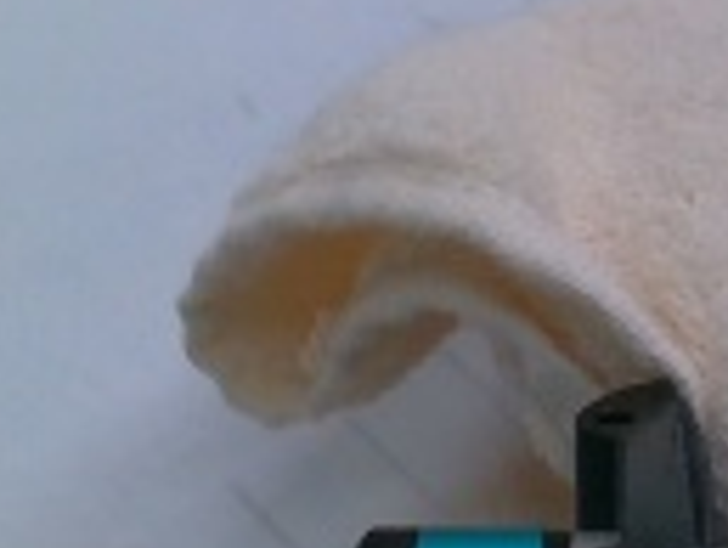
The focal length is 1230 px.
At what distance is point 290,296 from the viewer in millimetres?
152

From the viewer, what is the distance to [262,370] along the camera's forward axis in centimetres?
16.7

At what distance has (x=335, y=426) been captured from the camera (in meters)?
0.187

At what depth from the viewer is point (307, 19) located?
259mm

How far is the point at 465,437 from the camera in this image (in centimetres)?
18.4

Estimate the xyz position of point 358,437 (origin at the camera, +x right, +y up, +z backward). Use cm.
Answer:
(0.0, -2.5, -18.5)

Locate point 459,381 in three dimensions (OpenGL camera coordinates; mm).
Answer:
(15, -17, -192)

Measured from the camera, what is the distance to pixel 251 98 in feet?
0.794

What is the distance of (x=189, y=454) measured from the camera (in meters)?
0.185

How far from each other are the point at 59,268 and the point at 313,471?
2.33 inches

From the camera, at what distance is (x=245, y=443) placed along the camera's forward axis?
18.6 centimetres

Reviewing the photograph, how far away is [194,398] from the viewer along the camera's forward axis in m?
0.193

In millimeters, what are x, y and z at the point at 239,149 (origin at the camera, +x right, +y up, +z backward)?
(-21, 22, -232)
